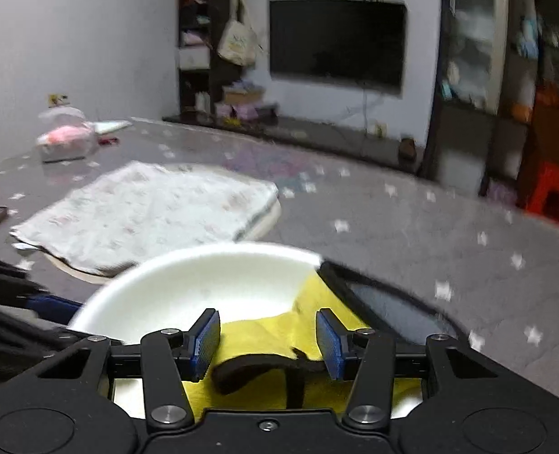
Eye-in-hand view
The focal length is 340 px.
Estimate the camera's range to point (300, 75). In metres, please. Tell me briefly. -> Maybe 2.44 m.
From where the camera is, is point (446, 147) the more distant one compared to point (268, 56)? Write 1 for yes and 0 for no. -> 0
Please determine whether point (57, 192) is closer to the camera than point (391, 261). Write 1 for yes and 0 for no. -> 0
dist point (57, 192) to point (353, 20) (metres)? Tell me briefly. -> ~2.26 m
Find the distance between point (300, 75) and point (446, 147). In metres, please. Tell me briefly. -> I get 1.23 m.
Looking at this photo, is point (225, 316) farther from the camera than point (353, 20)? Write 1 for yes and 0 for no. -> 0
